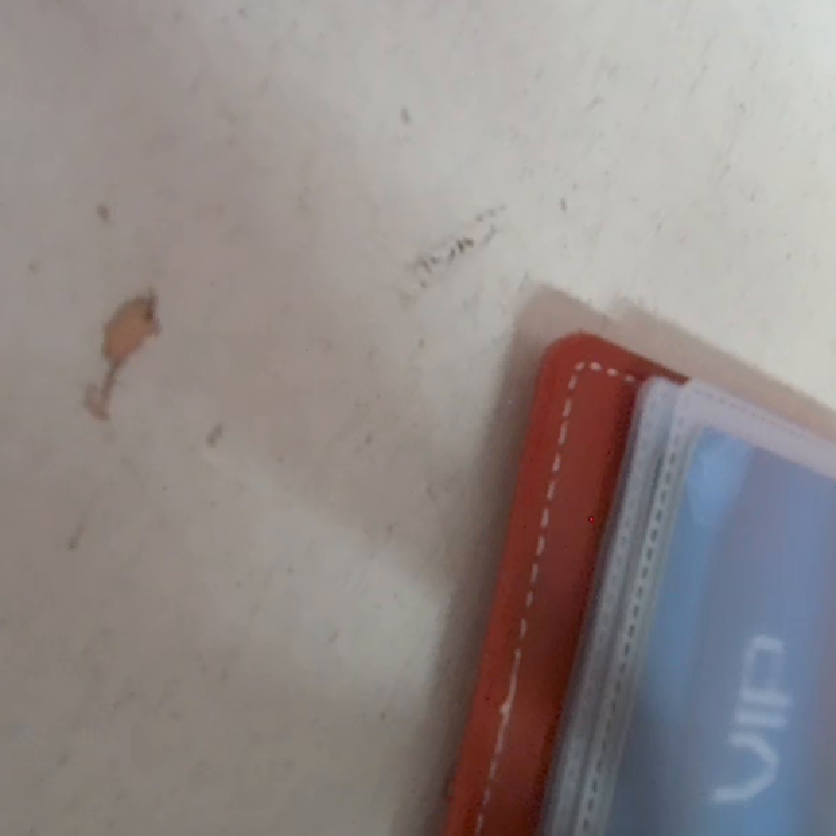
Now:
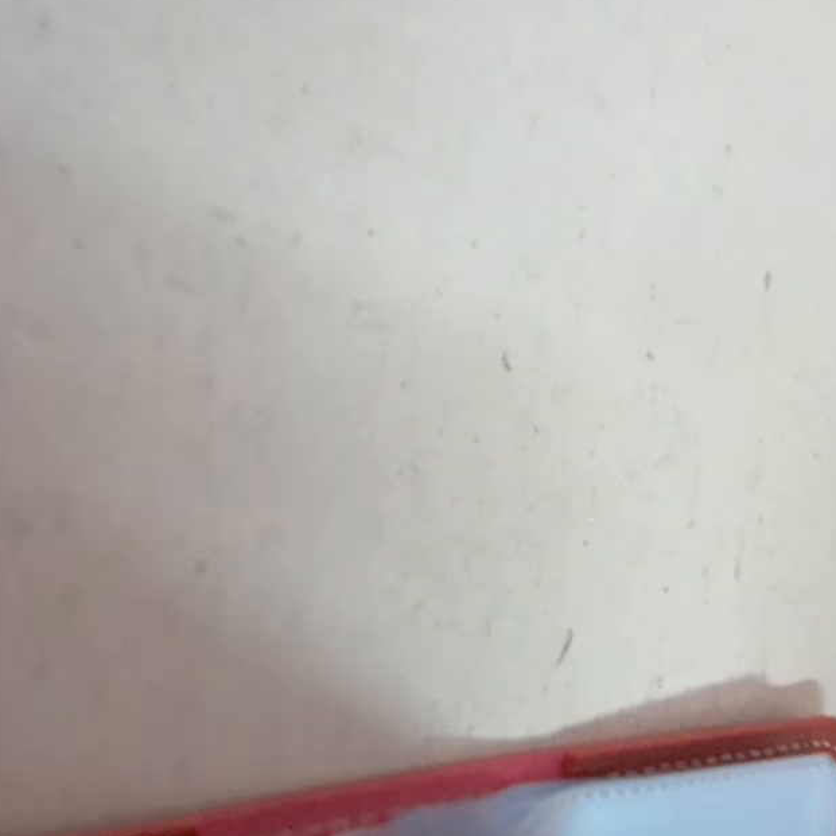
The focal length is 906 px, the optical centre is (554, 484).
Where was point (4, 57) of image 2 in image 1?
out of view
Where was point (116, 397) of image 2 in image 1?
[786, 155]
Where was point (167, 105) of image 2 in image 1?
out of view
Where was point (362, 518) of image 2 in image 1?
out of view
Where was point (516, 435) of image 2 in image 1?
out of view
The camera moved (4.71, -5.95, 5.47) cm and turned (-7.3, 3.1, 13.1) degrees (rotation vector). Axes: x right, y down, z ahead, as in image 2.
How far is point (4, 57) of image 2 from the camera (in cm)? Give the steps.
In image 1: out of view, so can't triangulate
Depth ~ 6.2 cm
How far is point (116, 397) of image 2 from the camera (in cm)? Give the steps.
In image 1: (786, 155)
Lens distortion: small, but non-square pixels can throw off triangulation
Depth ~ 6.9 cm
